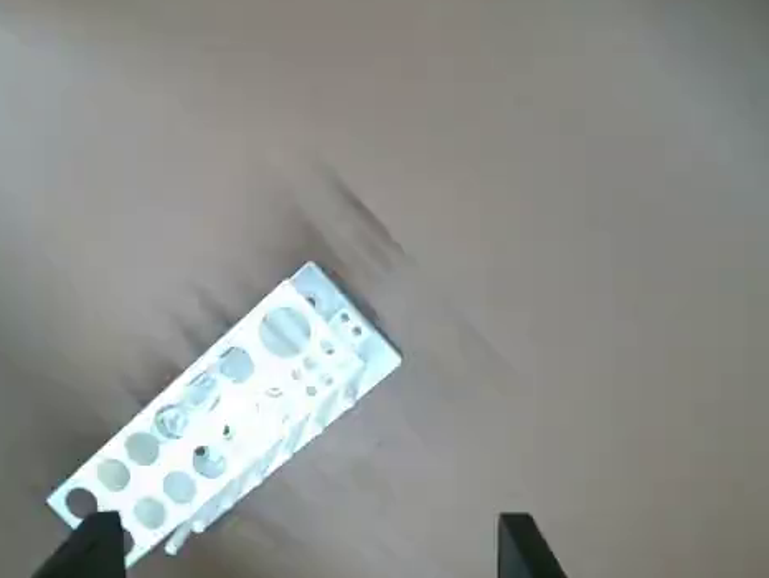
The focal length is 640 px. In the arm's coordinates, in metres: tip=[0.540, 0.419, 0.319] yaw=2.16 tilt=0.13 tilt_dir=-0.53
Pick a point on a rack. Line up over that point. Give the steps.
Rack: pixel (226, 402)
Where the gripper would land: (391, 297)
Offset right in the image ≈ -0.094 m
Offset up in the image ≈ -0.048 m
Image right, in the arm's axes = (cos(yaw), sin(yaw)) = (cos(2.16), sin(2.16)) = (-0.556, 0.831)
Image up, in the arm's axes = (-sin(yaw), cos(yaw)) = (-0.831, -0.556)
Move = offset right × image right + offset up × image up = -0.094 × (-0.556, 0.831) + (-0.048) × (-0.831, -0.556) = (0.092, -0.051) m
Target = tip + move = (0.540, 0.419) + (0.092, -0.051) = (0.632, 0.368) m
Length of the move = √(0.092² + (-0.051)²) = 0.105 m
Already lined up (within 0.02 m)? 0.105 ≥ 0.02, so no
